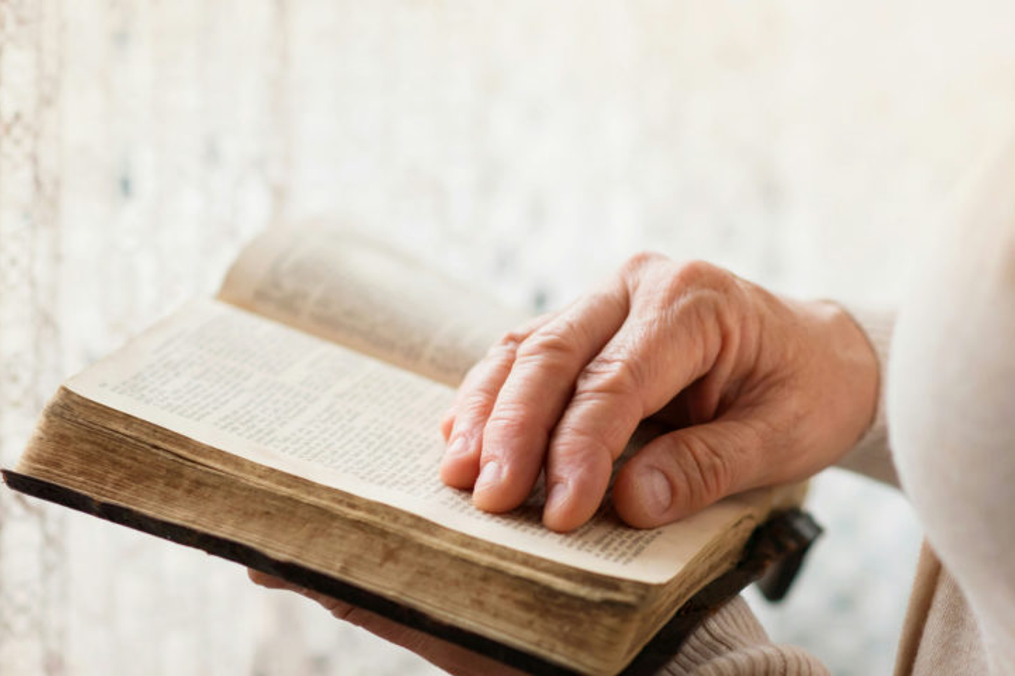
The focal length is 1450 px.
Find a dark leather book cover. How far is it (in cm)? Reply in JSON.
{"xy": [637, 672], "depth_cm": 35.0}
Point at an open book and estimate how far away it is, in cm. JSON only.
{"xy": [362, 466], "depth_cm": 39.5}
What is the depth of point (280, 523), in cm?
37.1
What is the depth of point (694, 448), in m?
0.398
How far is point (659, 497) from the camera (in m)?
0.385
